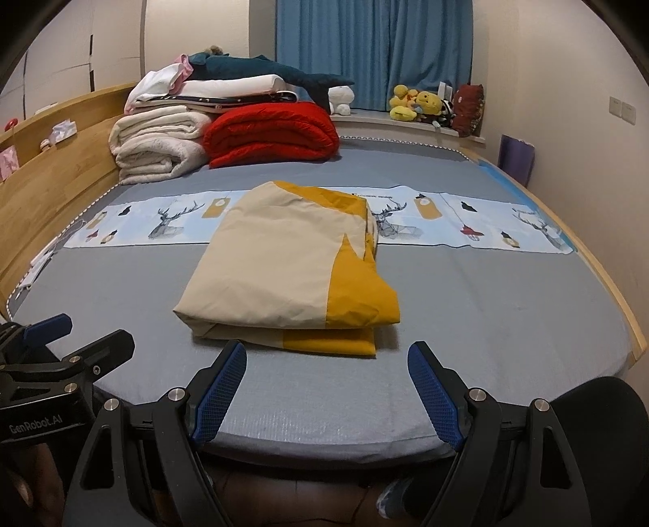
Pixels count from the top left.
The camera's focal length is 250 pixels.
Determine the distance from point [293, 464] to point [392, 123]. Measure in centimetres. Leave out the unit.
153

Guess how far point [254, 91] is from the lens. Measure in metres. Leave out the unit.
0.80

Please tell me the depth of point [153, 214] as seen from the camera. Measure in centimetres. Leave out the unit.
65

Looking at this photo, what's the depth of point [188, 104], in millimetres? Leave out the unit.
785

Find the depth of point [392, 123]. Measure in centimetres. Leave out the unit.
121

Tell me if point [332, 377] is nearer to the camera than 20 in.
yes

